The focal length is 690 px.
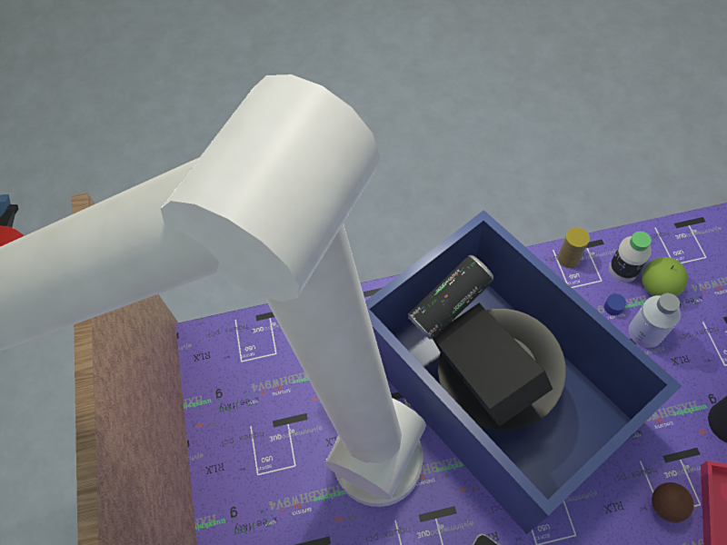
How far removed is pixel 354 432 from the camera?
2.644 ft

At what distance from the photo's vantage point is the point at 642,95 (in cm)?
251.3

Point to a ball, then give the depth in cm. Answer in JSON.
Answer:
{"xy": [672, 502], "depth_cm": 96.8}

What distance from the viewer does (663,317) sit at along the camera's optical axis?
1056mm

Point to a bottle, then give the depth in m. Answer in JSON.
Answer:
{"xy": [655, 320], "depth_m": 1.064}

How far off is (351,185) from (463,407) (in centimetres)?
65.4

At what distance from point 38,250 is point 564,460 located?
0.830 meters

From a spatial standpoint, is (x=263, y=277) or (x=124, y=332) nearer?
(x=263, y=277)

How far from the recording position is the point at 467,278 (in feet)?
3.297

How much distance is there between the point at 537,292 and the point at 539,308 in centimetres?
4.1

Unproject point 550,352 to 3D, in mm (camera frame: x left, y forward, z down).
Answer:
(-285, 1047, 123)

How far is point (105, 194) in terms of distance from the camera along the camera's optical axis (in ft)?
7.945

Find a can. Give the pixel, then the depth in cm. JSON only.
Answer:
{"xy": [451, 297], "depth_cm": 100.4}

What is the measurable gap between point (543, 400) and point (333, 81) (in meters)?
1.887

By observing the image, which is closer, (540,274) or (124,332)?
(124,332)

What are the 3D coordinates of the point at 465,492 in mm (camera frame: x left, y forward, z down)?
(-155, 1040, 334)

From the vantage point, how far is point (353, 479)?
96.2cm

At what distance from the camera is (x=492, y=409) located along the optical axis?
2.992 feet

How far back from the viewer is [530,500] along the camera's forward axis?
881mm

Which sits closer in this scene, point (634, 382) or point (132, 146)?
point (634, 382)
